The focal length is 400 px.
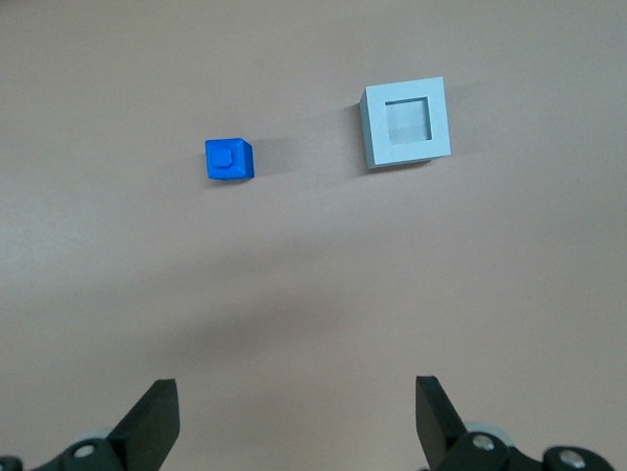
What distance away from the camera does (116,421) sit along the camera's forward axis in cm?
58.8

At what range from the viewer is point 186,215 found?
0.56m

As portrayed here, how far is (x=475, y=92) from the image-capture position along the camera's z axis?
0.54 m

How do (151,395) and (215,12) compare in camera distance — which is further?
(215,12)

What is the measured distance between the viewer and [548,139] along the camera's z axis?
21.30 inches

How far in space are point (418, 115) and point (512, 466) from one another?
0.44 metres

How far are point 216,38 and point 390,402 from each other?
56.3 centimetres

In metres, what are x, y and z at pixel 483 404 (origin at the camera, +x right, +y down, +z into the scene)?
(0.248, 0.246, 0.573)

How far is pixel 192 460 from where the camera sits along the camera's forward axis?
0.59 meters

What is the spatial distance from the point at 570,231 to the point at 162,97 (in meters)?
0.59

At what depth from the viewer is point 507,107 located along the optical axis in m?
0.54

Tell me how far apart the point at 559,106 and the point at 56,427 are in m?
0.85

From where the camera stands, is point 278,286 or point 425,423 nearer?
point 425,423

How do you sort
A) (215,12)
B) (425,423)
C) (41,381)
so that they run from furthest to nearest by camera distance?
1. (41,381)
2. (215,12)
3. (425,423)

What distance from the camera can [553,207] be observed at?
548 millimetres

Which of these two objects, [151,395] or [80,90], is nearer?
[151,395]

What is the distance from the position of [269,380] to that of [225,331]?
9.5 cm

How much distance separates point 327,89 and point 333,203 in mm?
154

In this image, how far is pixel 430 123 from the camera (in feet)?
1.53

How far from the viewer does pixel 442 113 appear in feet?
1.53

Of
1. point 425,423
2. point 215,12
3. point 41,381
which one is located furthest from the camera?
point 41,381

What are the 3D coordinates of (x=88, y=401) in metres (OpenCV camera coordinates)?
(-0.327, 0.241, 0.588)

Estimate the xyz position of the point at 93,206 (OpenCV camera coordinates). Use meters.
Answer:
(-0.305, -0.041, 0.564)
